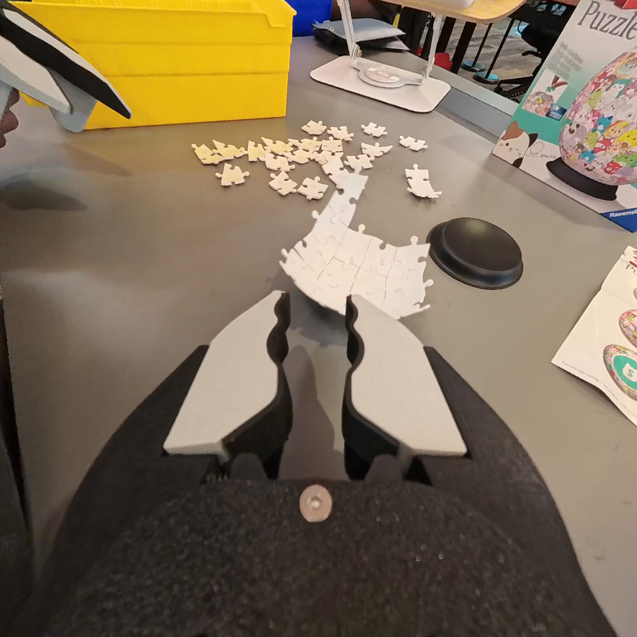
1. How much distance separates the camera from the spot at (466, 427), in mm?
67
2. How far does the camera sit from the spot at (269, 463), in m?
0.15
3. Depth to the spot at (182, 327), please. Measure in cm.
19
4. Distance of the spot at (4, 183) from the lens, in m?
0.26
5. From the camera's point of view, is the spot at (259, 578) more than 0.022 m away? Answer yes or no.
yes
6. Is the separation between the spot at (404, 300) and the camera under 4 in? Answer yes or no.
no
